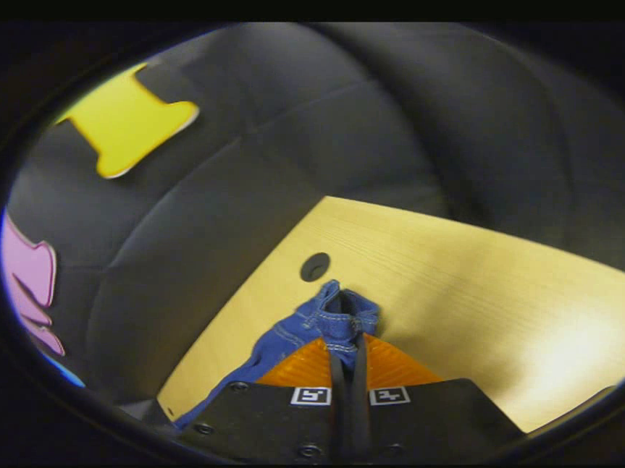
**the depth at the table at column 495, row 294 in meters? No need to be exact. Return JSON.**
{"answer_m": 0.15}

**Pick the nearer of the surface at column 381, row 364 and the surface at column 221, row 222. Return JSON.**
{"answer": "surface at column 381, row 364"}

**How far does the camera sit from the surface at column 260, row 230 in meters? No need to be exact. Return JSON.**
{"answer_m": 0.36}

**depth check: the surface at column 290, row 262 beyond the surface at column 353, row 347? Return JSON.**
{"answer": true}

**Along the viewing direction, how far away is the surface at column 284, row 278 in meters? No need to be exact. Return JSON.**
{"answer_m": 0.33}

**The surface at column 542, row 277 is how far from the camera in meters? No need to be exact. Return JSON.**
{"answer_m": 0.12}

